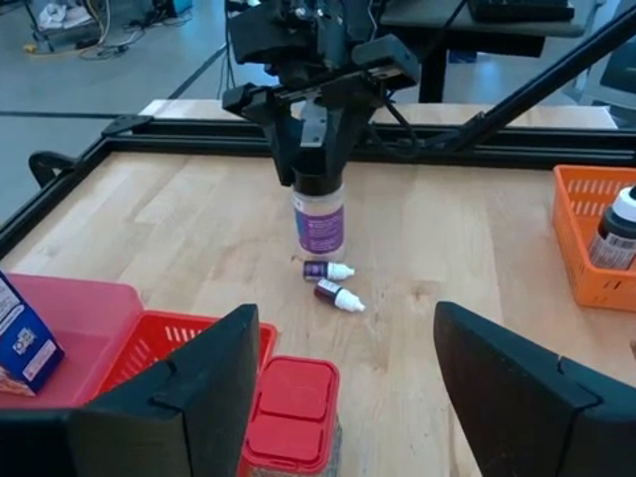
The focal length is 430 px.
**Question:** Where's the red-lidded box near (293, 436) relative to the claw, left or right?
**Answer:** Left

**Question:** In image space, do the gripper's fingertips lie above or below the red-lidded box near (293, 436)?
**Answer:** Above

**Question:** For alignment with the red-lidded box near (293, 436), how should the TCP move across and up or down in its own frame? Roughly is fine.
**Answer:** Left: 2 centimeters, down: 12 centimeters

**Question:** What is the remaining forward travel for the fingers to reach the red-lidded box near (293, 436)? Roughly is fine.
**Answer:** Approximately 8 centimeters

